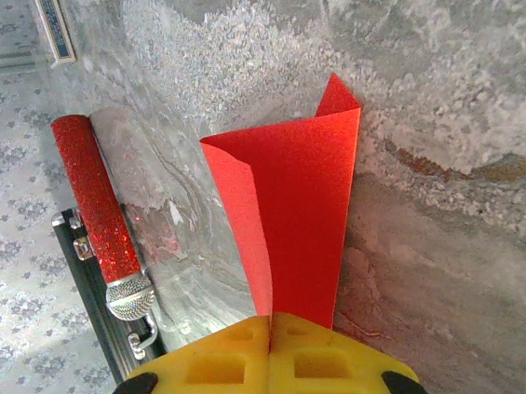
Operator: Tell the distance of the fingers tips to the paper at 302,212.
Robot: 0.034 m
